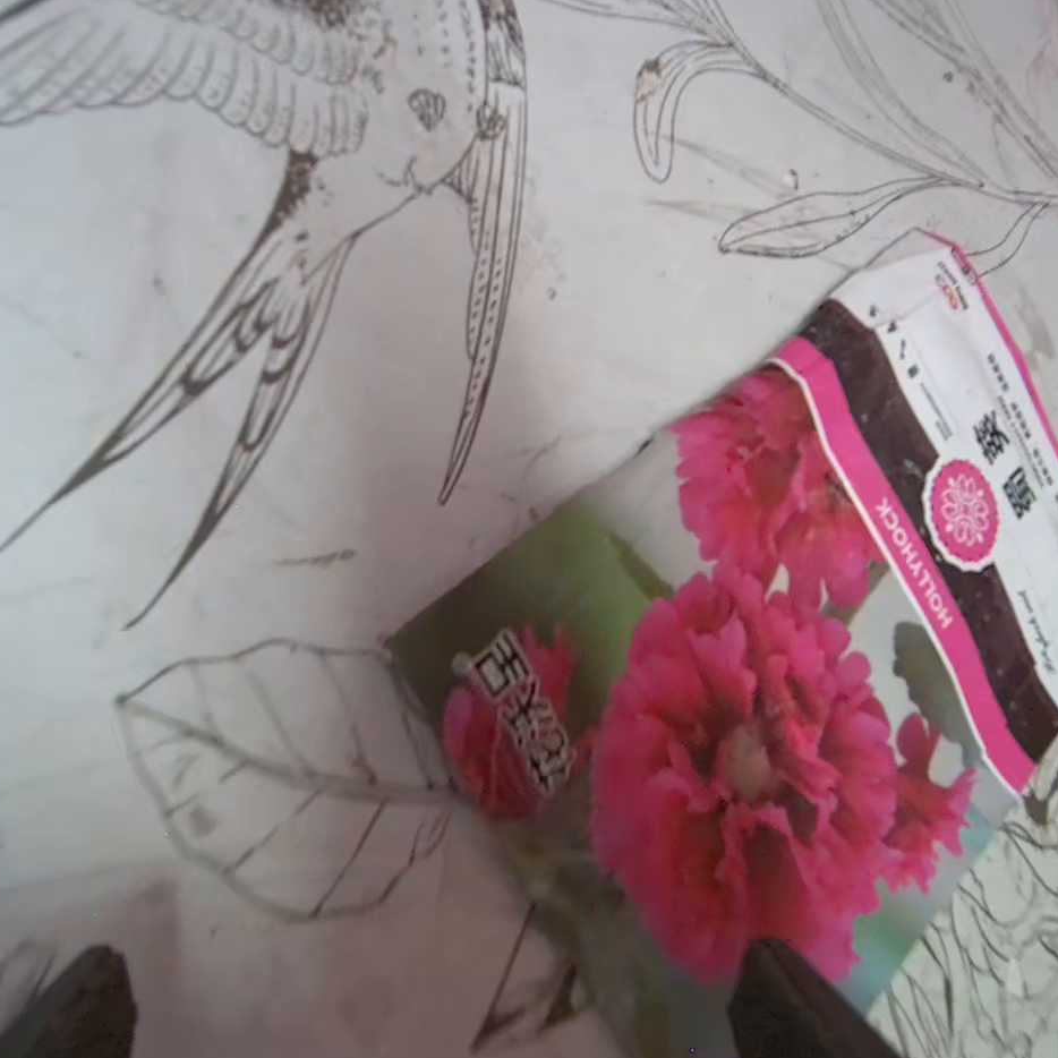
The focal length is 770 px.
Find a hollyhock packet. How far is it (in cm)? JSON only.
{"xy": [751, 688], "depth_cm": 15.1}
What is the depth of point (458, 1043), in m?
0.124
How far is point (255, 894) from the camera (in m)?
0.116
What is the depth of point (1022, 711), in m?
0.177
